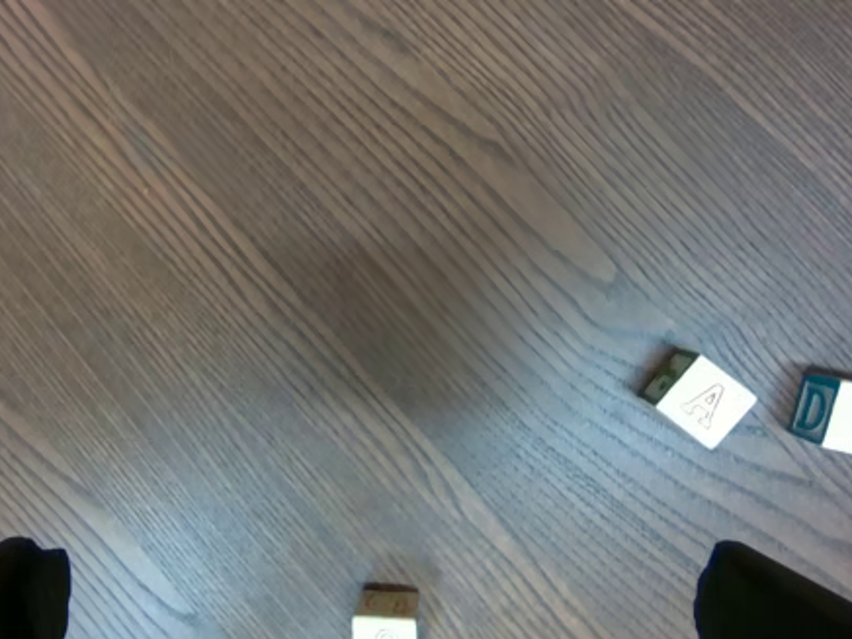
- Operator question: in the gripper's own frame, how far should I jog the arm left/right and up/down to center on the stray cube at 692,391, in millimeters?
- Right by 144 mm; down by 62 mm
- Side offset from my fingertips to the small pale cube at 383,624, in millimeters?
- Right by 13 mm
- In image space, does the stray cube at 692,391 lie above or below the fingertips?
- Above
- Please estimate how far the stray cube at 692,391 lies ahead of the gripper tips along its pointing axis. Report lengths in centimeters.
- 16.6 cm
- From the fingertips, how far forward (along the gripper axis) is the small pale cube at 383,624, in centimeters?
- 14.4 cm
